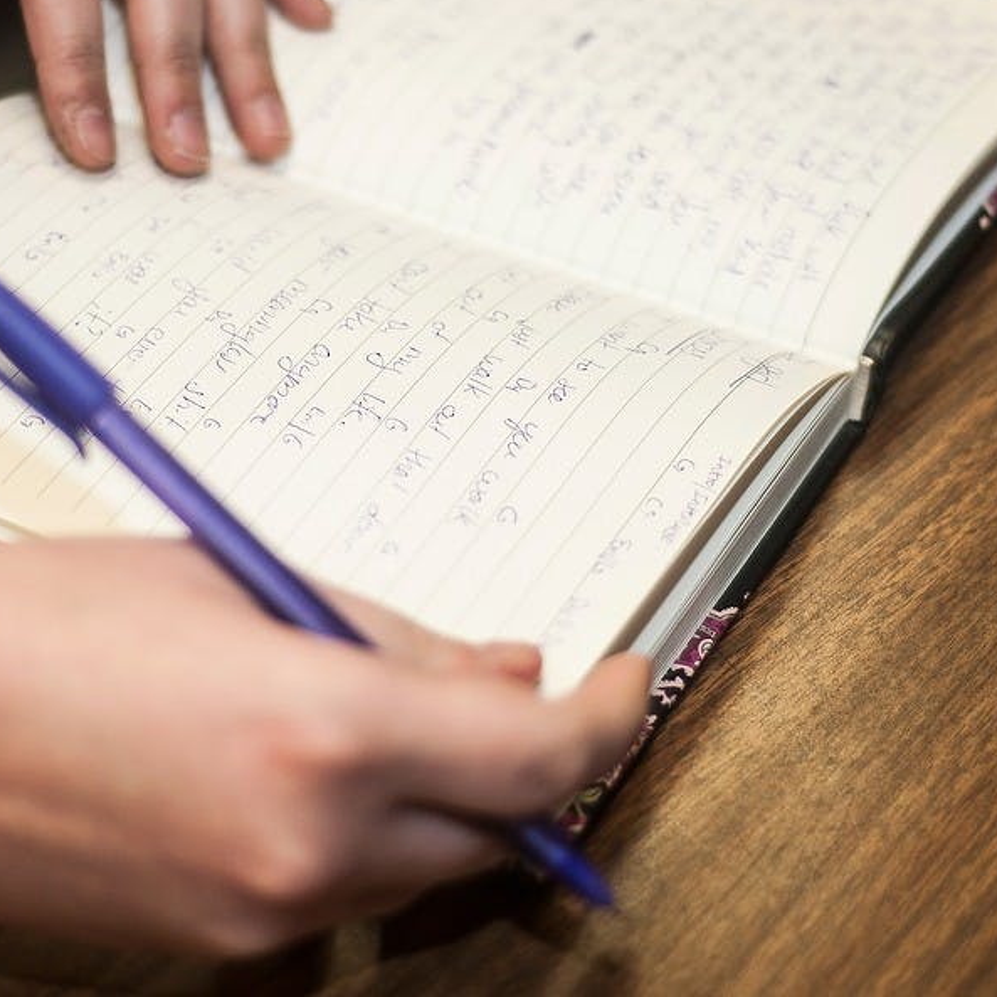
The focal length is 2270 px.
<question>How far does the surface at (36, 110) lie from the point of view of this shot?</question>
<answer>From the lens, the surface at (36, 110) is about 474 mm away.</answer>
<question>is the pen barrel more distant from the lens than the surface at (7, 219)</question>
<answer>No.</answer>
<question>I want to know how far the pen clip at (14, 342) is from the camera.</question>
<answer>The camera is separated from the pen clip at (14, 342) by 351 mm.</answer>
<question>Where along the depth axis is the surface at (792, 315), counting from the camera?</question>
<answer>The camera depth at the surface at (792, 315) is 430 mm.</answer>
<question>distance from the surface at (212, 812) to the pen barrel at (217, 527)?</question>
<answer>The Euclidean distance from the surface at (212, 812) to the pen barrel at (217, 527) measures 46 mm.</answer>
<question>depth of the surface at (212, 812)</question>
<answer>Seen from the camera, the surface at (212, 812) lies at a depth of 301 mm.</answer>
